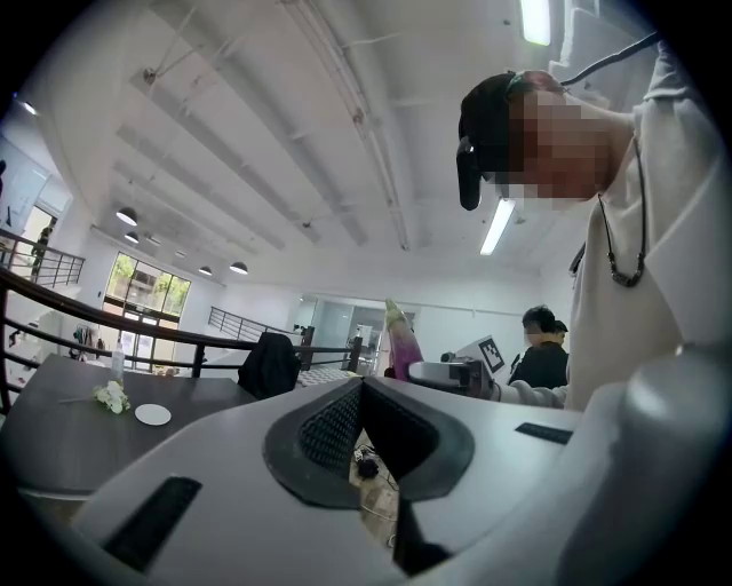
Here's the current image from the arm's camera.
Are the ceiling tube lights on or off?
The ceiling tube lights are on.
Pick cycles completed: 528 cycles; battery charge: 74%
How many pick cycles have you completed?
I have completed 528 pick cycles.
Looking at this photo, is the point at x=237, y=215 or the point at x=237, y=173 farther from where the picture was taken?
the point at x=237, y=215
Depth reading at the eggplant at x=400, y=340?
about 0.23 meters
How far from the camera would you say the point at x=498, y=238 is?
about 1.95 meters
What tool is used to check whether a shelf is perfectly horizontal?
A spirit level.
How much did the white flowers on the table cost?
I can't tell from the photo.
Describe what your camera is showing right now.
My gripper is in the foreground of a bright indoor space with a high white ceiling, with a dark table holding white flowers and a white round item on the left, and a person in a light top on the right.
Tell me the distance from the viewpoint to the point at x=219, y=228.
about 4.13 meters
